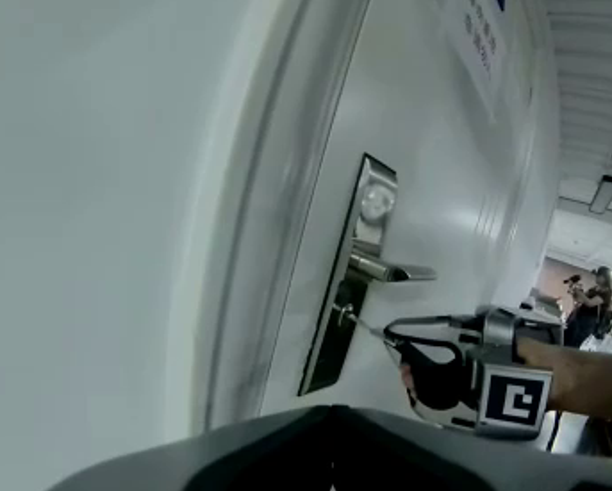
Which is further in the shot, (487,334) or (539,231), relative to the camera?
(539,231)

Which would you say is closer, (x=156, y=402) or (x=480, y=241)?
(x=156, y=402)

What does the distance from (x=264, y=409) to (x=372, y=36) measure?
0.48 m

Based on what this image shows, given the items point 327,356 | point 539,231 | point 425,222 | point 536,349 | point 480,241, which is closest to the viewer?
point 536,349

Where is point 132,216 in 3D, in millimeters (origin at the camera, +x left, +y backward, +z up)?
(118, -169, 21)

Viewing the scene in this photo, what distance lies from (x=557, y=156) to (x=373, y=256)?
2.82 metres

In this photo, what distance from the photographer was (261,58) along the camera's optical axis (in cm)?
17.7

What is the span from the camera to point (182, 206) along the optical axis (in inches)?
7.32

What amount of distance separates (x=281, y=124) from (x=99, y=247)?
6.30 inches

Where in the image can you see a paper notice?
(482, 13)

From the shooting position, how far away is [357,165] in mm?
311

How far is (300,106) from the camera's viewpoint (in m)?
0.22

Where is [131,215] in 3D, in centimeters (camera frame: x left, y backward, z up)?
(11.9, -16.8, 2.3)

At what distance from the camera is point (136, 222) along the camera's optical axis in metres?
0.17

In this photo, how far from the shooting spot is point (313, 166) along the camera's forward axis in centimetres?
26.5

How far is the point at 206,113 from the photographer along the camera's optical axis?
178mm

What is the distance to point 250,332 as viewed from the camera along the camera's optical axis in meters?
0.25

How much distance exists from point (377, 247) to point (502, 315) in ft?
0.58
